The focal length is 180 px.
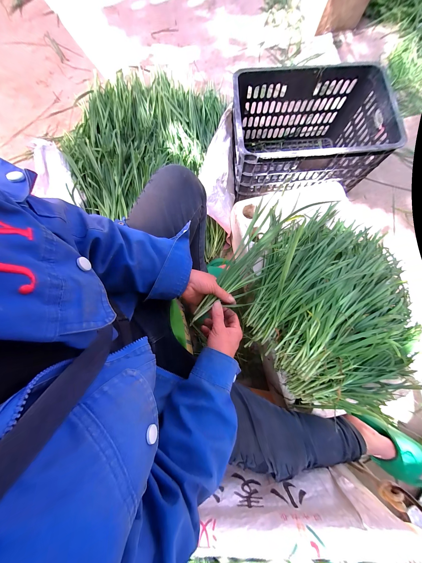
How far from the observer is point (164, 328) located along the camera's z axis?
1.331 ft

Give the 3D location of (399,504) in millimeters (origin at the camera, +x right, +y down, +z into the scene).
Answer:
(369, 436, 361)

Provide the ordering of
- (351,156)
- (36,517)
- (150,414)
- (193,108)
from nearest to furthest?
1. (36,517)
2. (150,414)
3. (351,156)
4. (193,108)

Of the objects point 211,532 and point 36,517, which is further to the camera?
point 211,532

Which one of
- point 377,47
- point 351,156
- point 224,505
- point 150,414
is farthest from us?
point 377,47

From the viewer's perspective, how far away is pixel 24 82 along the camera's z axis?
900mm

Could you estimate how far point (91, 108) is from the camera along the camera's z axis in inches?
26.38

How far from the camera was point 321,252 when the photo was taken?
0.51 meters

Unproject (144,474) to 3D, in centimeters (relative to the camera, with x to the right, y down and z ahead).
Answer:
(-5.6, 16.2, 15.5)

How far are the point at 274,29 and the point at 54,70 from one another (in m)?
1.15

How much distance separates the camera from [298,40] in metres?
0.94

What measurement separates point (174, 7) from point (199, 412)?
1816 millimetres

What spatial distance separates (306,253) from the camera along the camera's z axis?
0.52 metres

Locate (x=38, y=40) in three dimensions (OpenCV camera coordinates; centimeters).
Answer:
(-87.1, -121.4, 92.9)

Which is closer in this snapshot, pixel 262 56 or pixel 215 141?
pixel 215 141

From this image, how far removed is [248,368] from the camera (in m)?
0.66

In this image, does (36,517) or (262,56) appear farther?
(262,56)

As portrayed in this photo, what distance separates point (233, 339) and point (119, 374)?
197mm

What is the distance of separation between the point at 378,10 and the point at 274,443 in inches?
78.20

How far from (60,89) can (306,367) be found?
4.921 feet

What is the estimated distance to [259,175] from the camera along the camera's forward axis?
619 mm

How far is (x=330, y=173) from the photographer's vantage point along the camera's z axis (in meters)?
0.63

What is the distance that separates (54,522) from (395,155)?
134.5cm
